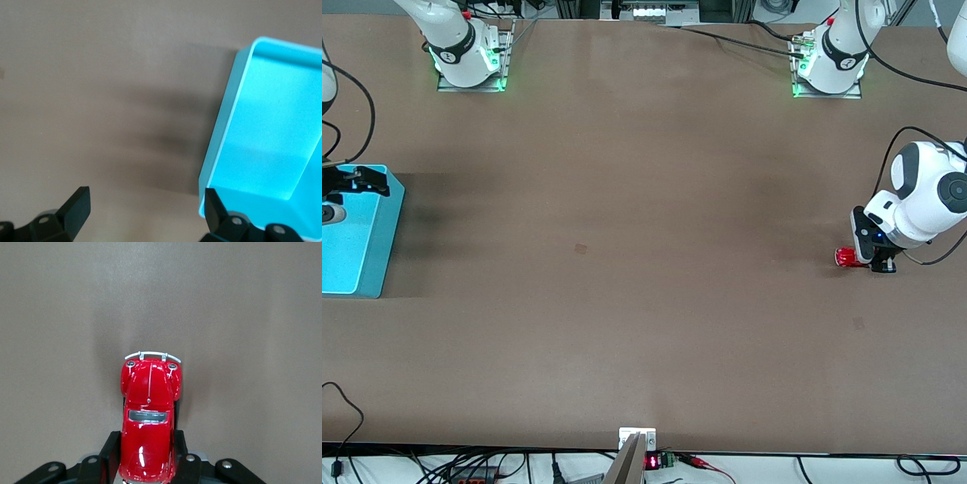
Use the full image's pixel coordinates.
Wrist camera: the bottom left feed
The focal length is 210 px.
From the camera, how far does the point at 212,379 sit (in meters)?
0.16

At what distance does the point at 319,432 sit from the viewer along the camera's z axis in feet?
0.54

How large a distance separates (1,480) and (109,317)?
0.17 meters

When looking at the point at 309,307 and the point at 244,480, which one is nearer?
the point at 244,480

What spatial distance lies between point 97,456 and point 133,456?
0.081 ft

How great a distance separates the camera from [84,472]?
0.335ft

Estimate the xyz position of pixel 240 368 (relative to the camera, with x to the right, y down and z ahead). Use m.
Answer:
(0.062, 0.004, 0.161)

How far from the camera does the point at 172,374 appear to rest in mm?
143

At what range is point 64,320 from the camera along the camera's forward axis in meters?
0.16

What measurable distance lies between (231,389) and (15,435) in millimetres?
182

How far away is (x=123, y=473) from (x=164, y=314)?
116 millimetres

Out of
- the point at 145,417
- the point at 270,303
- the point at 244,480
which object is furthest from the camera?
the point at 270,303

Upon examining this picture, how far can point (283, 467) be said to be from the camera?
0.17 meters

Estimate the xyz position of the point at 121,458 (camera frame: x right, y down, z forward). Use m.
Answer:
(-0.026, 0.064, 0.137)

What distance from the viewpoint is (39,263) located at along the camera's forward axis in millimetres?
154

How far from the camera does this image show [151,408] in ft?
0.44

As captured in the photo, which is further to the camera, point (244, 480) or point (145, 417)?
point (145, 417)

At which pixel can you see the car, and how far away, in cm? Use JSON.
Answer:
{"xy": [148, 420], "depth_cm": 13.3}
